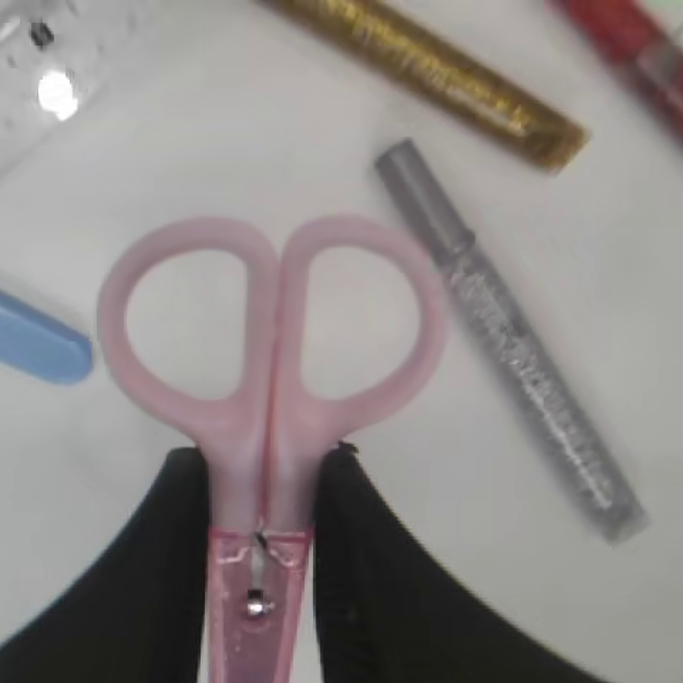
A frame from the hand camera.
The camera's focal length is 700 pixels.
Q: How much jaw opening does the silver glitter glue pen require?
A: Something like 1.3 cm.
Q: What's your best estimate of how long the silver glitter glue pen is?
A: I'd put the silver glitter glue pen at 13.6 cm.
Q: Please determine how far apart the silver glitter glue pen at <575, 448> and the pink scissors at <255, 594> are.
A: About 12.3 cm apart.
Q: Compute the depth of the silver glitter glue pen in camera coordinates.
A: Estimated at 20.3 cm.
